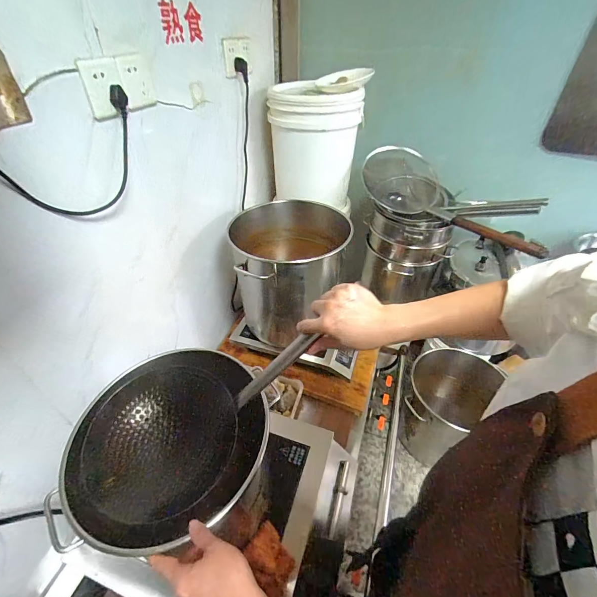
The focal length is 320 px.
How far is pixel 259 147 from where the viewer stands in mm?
1190

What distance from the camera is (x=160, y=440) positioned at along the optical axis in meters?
0.491

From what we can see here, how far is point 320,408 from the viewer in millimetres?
1033

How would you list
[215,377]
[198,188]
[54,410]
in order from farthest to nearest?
1. [198,188]
2. [54,410]
3. [215,377]

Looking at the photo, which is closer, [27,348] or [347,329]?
[347,329]

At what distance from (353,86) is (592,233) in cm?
106.2

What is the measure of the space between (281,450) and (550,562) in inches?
24.01

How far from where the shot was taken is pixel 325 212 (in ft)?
3.433

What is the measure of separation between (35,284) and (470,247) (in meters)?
1.378

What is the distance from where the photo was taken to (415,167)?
4.209 feet

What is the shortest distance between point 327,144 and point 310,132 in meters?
0.101

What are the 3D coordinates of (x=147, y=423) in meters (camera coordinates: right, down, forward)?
(-0.242, 0.200, 0.499)

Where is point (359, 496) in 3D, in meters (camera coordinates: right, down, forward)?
(0.223, 0.731, 1.177)

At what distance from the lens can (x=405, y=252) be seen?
1.171 metres

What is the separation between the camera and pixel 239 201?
130.7 cm

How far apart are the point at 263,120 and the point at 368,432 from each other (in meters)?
1.321

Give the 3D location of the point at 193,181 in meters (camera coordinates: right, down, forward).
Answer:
(-0.386, -0.427, 1.146)

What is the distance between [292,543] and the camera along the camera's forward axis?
0.638 metres

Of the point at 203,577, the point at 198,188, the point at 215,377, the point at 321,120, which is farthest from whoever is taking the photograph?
the point at 198,188

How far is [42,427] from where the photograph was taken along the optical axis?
60.2 cm

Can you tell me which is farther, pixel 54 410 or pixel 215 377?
pixel 54 410

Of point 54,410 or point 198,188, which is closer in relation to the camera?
point 54,410

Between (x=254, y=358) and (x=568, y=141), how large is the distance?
52.82 inches
